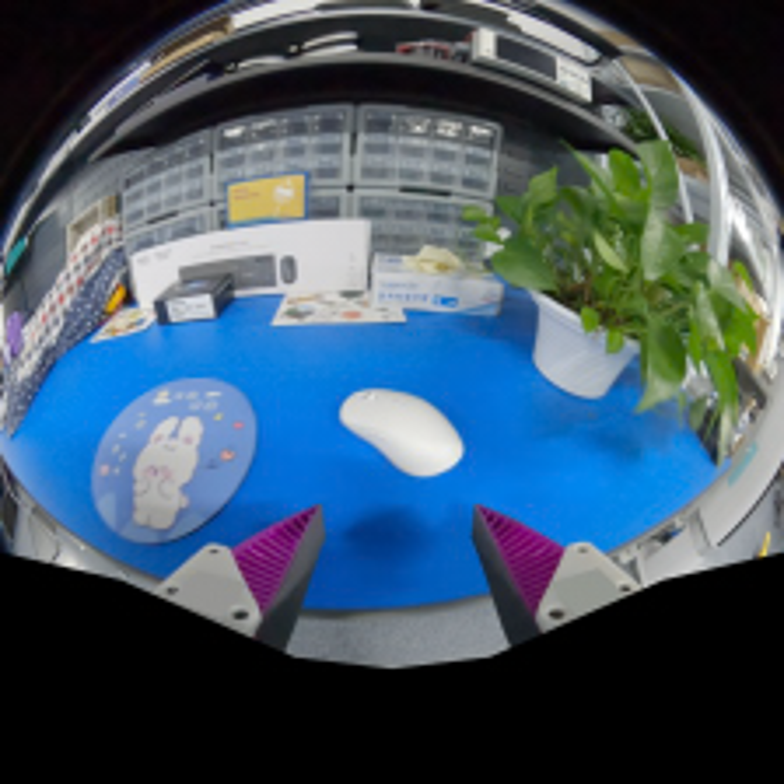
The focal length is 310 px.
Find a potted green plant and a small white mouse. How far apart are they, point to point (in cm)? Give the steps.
Potted green plant: pixel (607, 271), depth ≈ 24.6 cm
Small white mouse: pixel (411, 435), depth ≈ 24.9 cm
Offset in the image plane ≈ 26.8 cm
Depth offset = 24.9 - 24.6 = 0.3 cm
Distance = √(offset in the image plane² + depth offset²) = √(26.8² + 0.3²) = 26.8 cm
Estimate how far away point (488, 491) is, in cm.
24.0
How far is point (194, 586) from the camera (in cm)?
6.6
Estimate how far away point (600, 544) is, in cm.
19.1
